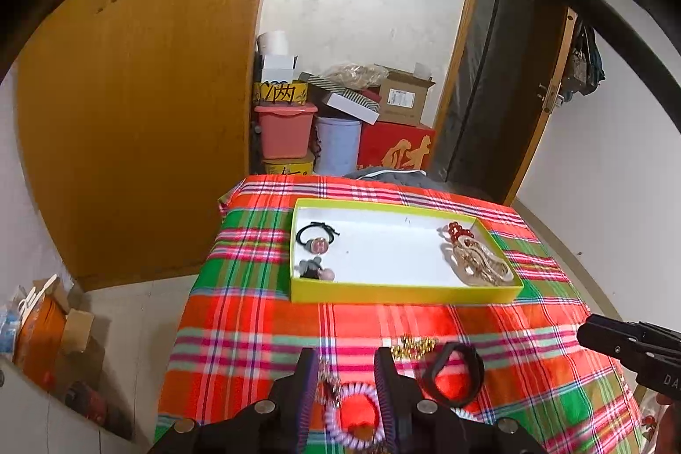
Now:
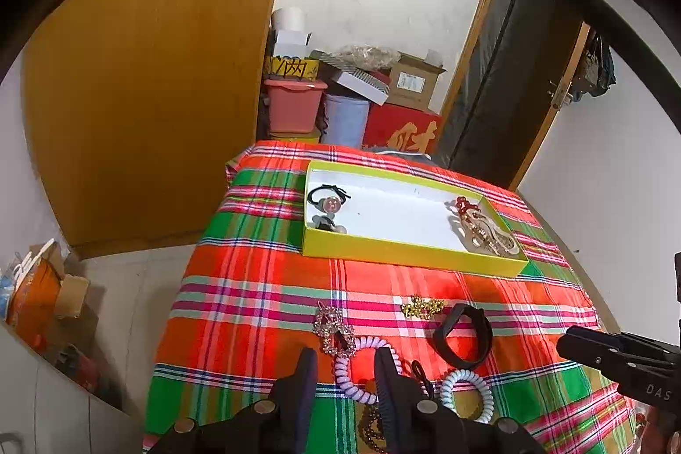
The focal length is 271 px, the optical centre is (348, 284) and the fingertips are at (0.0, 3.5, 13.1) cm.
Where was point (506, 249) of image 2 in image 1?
[500, 276]
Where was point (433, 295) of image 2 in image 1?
[423, 333]
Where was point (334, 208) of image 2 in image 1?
[322, 249]
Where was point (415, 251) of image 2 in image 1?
[404, 291]
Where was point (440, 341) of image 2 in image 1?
[429, 382]
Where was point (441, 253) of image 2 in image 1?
[431, 290]
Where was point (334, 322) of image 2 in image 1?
[322, 372]
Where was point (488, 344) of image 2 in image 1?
[480, 379]
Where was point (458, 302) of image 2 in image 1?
[449, 340]
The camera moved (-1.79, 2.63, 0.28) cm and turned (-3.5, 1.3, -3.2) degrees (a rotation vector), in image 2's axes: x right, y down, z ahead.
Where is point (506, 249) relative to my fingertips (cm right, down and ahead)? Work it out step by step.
Match in image 1: (500, 276)
Lens distortion: too large to triangulate
Depth: about 29.0 cm
Right of the camera: about 19.5 cm
Down from the camera: about -4.3 cm
From the fingertips = (right, down, depth) - fingertips = (19.5, -4.3, 29.0) - (0.0, 3.5, 13.1) = (19.5, -7.8, 15.9) cm
Is that point where the fingertips would close? no
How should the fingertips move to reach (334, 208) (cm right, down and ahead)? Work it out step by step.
Match in image 1: (322, 249)
Lens distortion: too large to triangulate
Depth: about 30.1 cm
Right of the camera: about -1.6 cm
Down from the camera: about -8.6 cm
From the fingertips = (right, down, depth) - fingertips = (-1.6, -8.6, 30.1) - (0.0, 3.5, 13.1) = (-1.6, -12.1, 17.0) cm
Is that point where the fingertips would close? no
